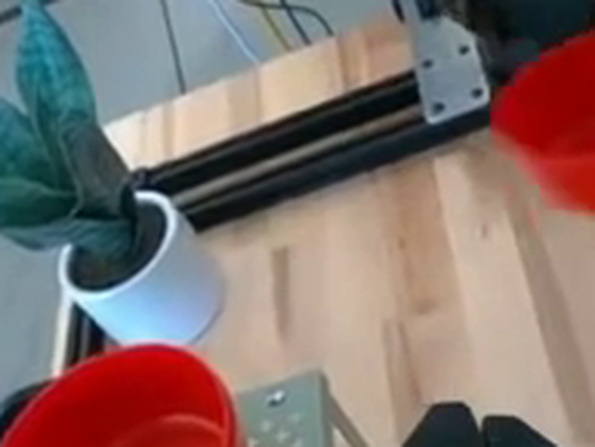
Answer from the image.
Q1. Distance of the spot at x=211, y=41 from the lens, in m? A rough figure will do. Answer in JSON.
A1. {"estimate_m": 2.87}

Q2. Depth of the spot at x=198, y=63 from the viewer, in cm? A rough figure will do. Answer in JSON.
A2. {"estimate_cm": 283}

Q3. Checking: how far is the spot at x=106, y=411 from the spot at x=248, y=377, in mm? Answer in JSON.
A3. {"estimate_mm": 211}

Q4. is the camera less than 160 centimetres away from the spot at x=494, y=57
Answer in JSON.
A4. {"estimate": true}

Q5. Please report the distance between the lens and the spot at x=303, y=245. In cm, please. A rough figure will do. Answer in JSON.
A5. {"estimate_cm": 76}

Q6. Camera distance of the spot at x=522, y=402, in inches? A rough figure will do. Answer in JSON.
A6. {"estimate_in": 23}

